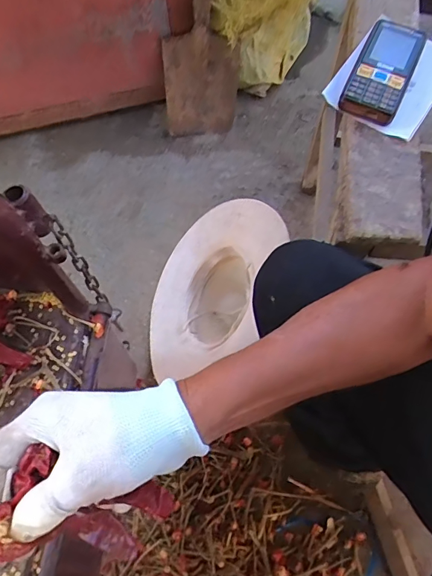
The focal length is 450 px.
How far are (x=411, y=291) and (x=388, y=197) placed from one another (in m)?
0.131

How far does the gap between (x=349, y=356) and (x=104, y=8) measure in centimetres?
80.9

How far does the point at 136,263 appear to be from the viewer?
877 millimetres

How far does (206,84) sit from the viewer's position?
37.56 inches

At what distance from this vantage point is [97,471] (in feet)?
0.818

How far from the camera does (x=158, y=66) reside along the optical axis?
929mm

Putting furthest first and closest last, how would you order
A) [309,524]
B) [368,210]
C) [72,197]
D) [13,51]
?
[72,197] > [13,51] > [309,524] > [368,210]

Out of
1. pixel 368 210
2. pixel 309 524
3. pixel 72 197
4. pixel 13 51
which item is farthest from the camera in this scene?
pixel 72 197

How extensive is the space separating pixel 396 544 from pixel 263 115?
86.1cm

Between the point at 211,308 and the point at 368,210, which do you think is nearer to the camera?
the point at 368,210

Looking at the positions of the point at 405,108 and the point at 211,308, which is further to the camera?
the point at 211,308

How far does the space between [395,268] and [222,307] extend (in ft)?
1.698

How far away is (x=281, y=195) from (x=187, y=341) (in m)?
0.384

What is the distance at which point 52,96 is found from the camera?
3.151 feet

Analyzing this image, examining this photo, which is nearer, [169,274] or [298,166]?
[169,274]

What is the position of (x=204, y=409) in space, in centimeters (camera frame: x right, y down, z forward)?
(-0.7, 7.4, 27.5)

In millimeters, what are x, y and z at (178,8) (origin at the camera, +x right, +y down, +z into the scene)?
(-70, -526, 850)

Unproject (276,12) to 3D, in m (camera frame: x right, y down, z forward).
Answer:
(0.127, -0.584, 0.954)

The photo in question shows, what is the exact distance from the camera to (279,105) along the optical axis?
101.2cm

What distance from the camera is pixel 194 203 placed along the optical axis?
941mm

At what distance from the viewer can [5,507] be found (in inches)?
10.33

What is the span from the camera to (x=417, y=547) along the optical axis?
0.679 meters

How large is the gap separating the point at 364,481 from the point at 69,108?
0.934 m
